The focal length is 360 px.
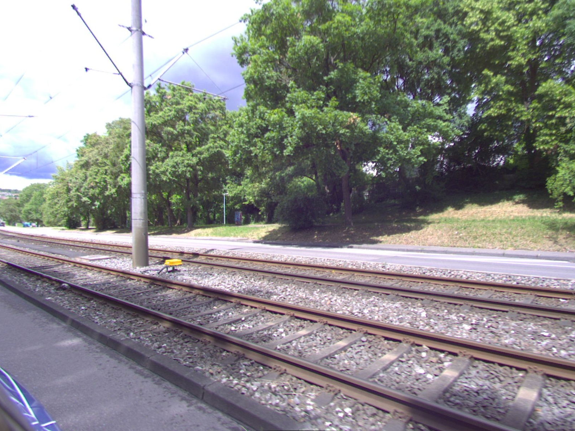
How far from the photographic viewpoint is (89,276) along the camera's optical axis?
10562 mm

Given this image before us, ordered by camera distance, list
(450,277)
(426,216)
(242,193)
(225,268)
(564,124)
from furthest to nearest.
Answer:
(242,193), (426,216), (564,124), (225,268), (450,277)

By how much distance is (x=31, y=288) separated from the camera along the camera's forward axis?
7.97m

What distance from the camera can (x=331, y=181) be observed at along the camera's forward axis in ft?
104

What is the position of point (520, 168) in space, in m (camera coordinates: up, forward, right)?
(3.65, 28.11, 18.81)

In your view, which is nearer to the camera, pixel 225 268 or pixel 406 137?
pixel 225 268

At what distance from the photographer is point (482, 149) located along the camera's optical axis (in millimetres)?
26771

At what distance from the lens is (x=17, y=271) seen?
11887 mm

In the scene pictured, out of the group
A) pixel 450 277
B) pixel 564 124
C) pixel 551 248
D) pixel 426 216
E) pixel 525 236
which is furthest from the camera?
pixel 426 216

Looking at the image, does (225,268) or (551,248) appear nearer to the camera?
(225,268)

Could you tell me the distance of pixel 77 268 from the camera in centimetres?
1231

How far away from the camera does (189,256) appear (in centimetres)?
1438

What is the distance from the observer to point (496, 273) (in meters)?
8.51

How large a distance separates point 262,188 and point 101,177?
15926 mm

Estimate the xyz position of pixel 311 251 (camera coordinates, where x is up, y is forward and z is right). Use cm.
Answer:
(-154, 1589, 106)

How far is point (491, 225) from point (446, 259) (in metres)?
5.95

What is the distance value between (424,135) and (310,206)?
8.33m

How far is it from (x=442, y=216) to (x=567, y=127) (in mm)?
8043

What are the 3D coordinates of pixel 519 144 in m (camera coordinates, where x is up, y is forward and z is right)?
(4.81, 24.43, 16.25)

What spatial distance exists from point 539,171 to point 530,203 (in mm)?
3248

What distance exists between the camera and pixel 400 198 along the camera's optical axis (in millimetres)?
27792

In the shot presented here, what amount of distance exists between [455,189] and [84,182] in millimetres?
40254

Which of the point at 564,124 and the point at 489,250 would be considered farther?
the point at 564,124
